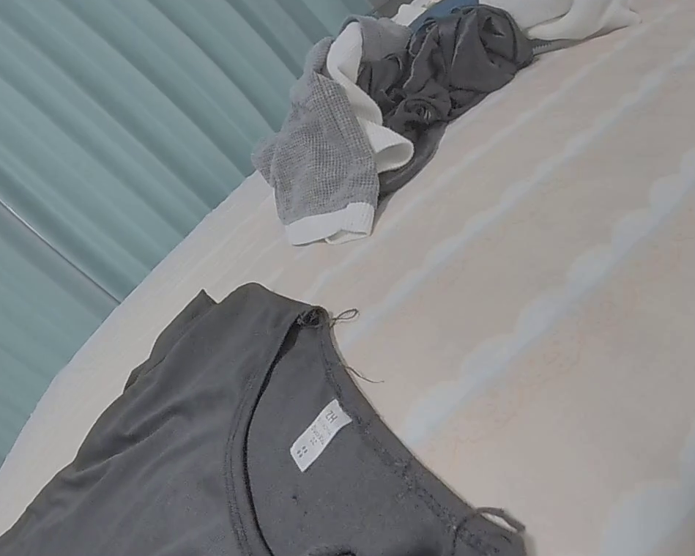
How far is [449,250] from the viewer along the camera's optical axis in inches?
8.29

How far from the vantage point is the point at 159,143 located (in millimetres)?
1403

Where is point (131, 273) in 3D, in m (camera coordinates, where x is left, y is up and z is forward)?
(0.946, 0.055, 1.535)

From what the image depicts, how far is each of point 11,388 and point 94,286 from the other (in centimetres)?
85.8

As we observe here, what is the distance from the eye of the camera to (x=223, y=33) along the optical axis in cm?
134.0

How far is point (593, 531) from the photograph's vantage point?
7.4 centimetres

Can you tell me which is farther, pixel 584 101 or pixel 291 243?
pixel 291 243

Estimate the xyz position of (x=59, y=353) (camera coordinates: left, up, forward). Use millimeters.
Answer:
(1429, -308, 1541)

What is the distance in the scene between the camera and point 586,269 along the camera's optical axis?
14.3cm

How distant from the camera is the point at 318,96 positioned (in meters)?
0.30

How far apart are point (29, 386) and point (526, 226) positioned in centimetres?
230.5

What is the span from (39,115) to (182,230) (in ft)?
2.53

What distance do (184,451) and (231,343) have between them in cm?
8.7

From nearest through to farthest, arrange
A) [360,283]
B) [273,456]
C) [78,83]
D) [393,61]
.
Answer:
[273,456], [360,283], [393,61], [78,83]

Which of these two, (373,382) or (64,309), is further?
(64,309)

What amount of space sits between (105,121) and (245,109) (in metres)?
0.55

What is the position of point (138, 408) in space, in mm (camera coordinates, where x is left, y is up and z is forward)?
(175, -103, 273)

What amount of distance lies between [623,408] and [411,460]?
70 mm

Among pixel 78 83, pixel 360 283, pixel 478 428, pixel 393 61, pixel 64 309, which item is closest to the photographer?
pixel 478 428

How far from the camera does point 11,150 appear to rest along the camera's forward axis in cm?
120.0

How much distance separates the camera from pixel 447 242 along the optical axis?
21.7 cm

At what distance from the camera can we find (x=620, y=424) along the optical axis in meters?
0.09

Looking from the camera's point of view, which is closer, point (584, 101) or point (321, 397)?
point (321, 397)
